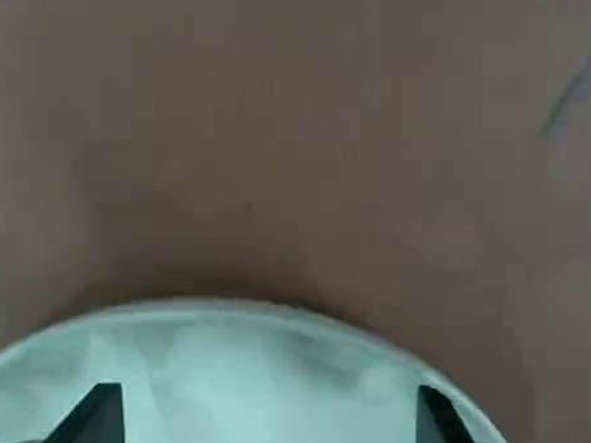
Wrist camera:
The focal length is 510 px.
The point at column 131, row 59 — depth in inches?
4.8 inches.
So how far away from us is the point at column 226, row 107 in this picture in inches?
5.0 inches.
For this image, determine the depth of the point at column 568, row 74. Give it in inches.
4.8 inches.
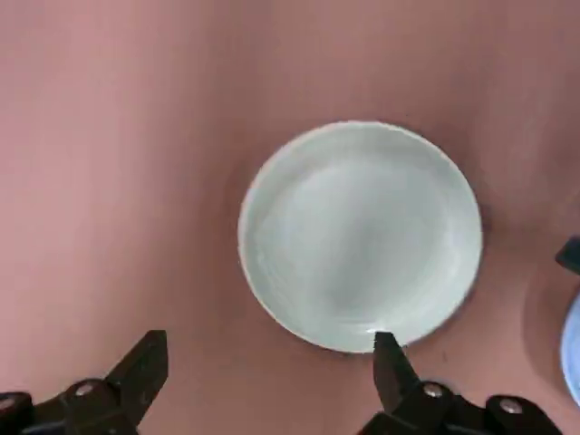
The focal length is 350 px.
The point at column 148, row 108 — depth in inches?
12.5 inches.
So how far away from us is the point at column 154, row 133 in this picture in inches?
12.7 inches.
For this image, determine the depth of the point at column 92, row 241. Give it in inches.
14.1 inches.
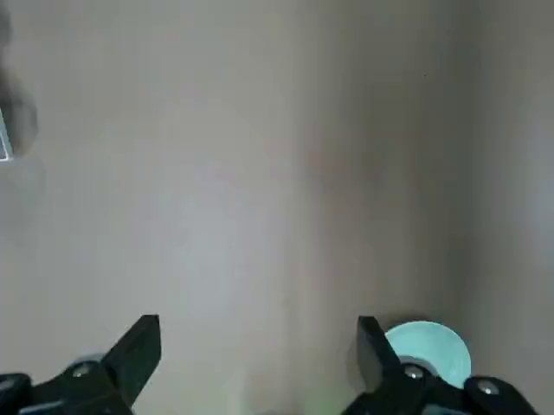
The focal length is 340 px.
The point at column 212, row 332 — depth in inches?
24.7 inches.
So how far away from us is the point at column 127, row 78 in this picture in inches?
21.9 inches.
For this image, determine the depth of the point at column 469, row 101. Give it in inches.
22.5 inches.
